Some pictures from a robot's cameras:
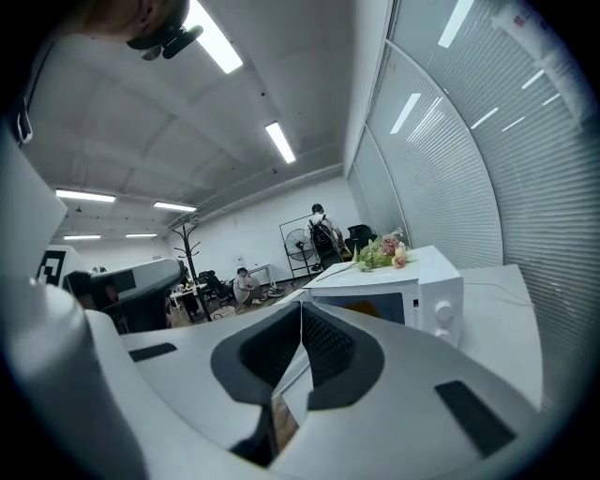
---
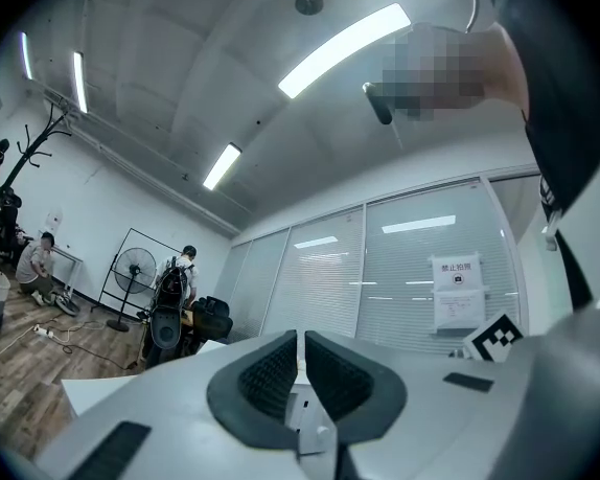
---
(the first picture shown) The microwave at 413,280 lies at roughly 30 centimeters from the camera.
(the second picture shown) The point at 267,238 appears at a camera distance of 291 centimeters.
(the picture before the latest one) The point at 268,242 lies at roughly 482 centimeters from the camera.
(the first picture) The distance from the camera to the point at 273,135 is 217 centimeters.
